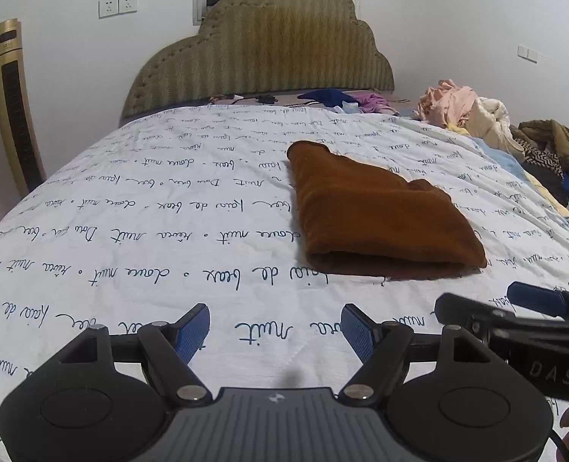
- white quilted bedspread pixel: (165, 223)
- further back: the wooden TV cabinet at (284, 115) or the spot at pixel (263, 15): Not in the image
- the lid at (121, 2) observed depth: No lid in view
